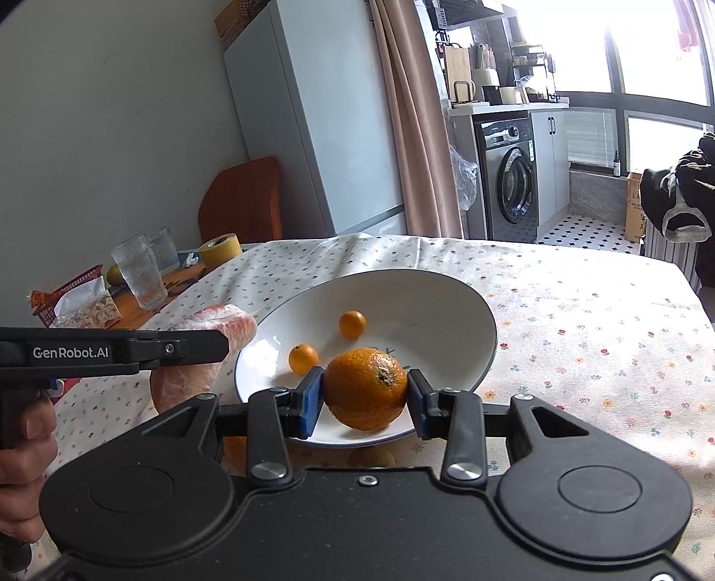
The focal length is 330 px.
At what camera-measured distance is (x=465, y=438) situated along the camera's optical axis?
0.228 feet

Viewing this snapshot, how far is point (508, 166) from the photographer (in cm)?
155.0

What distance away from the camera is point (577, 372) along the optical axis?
0.689 ft

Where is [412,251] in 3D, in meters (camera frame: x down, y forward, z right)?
(-0.058, 0.452, 0.062)

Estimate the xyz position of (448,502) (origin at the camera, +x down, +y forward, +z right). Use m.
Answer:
(0.036, 0.049, 0.014)

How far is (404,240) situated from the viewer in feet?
1.645

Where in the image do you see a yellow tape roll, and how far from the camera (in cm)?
(220,250), 55.5 cm

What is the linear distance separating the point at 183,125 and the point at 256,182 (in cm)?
44.5

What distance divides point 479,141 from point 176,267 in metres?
1.362

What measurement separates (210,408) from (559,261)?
393 mm

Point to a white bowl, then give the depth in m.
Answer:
[425,304], 0.301 m

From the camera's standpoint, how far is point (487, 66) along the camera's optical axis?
6.192ft

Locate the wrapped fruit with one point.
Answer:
(182, 382)

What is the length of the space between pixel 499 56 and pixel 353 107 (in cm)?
193.7

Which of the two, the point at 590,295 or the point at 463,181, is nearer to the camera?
the point at 590,295

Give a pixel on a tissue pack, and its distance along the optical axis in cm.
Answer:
(90, 309), 44.5 cm

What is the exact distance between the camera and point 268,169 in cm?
109.3

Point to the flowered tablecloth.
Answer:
[581,335]

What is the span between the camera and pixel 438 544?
3.9 cm

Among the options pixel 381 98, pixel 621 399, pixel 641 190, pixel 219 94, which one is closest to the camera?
pixel 621 399

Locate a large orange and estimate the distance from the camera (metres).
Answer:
[365, 389], 0.118 metres

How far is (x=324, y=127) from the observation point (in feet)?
3.078
